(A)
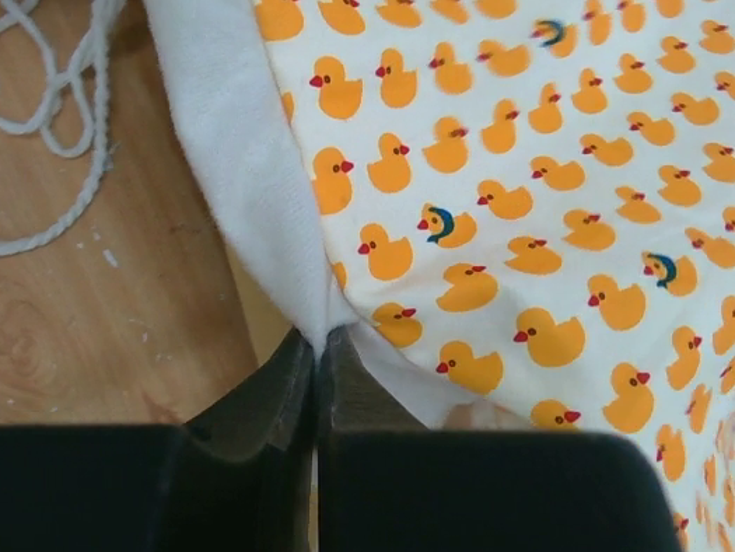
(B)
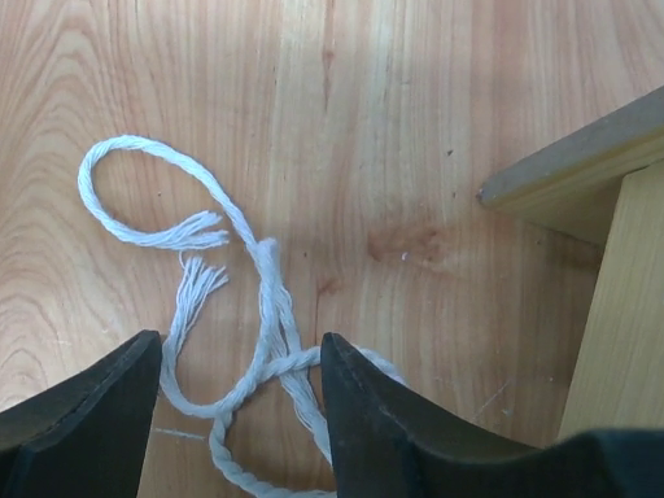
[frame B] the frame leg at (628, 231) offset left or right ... Right: 9 cm
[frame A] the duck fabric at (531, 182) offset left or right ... Right: 6 cm
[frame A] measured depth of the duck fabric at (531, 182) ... 16 cm
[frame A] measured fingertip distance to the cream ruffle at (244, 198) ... 4 cm
